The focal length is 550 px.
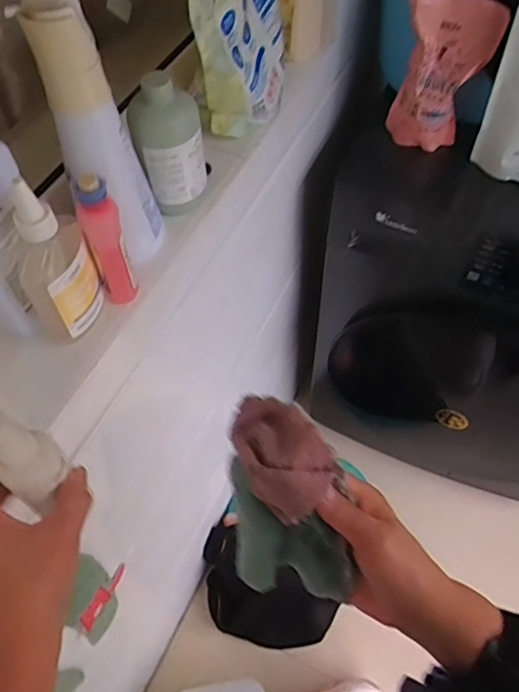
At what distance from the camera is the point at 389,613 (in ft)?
1.21

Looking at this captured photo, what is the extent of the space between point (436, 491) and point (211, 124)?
1647 mm

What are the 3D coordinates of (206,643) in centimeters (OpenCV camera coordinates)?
(-11.7, 64.7, 119.8)

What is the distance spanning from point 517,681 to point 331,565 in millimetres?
132

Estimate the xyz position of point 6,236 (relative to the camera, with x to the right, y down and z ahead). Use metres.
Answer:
(-0.206, -0.090, 0.445)

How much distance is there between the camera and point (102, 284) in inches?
20.82

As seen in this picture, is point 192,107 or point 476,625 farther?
point 192,107

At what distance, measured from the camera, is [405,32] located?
795 mm

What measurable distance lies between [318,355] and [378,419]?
0.871 feet

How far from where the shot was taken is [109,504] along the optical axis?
111.1 centimetres

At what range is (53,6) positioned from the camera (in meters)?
0.39

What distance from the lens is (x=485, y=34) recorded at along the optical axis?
0.71 m

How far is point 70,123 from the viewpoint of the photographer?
458 mm

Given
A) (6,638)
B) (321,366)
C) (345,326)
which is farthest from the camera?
(321,366)

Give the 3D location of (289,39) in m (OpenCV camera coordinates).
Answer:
(0.040, -0.408, 0.734)

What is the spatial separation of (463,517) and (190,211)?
5.626 ft

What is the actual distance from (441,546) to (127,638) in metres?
1.33

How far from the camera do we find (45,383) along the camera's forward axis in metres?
0.52

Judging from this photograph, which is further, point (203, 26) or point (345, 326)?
point (345, 326)

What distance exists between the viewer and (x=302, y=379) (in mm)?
1349

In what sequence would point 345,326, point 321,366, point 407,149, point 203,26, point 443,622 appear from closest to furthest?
point 443,622 < point 203,26 < point 407,149 < point 345,326 < point 321,366

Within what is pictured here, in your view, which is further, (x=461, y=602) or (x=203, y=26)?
(x=203, y=26)

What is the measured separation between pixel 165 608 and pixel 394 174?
0.99 metres
